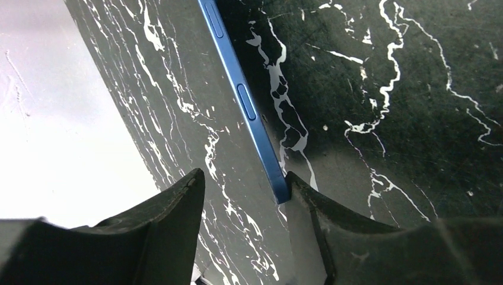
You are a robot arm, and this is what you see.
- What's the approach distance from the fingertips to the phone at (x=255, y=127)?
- 10 mm
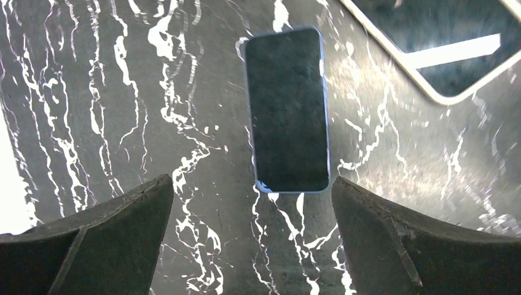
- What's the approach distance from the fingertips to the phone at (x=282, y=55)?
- 132 mm
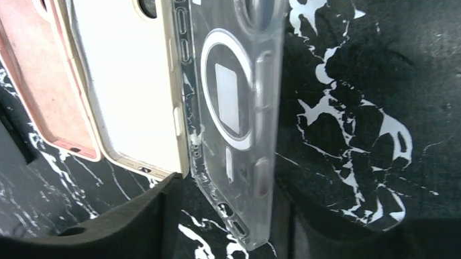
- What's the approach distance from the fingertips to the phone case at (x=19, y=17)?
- 109 mm
